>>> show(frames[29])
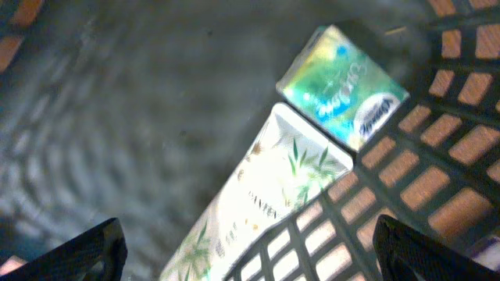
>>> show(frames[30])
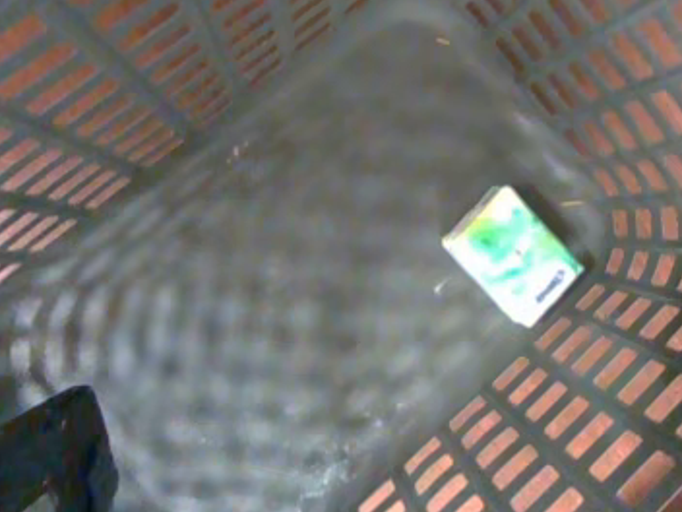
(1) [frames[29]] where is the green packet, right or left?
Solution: right
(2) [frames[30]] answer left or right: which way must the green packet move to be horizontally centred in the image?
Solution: left
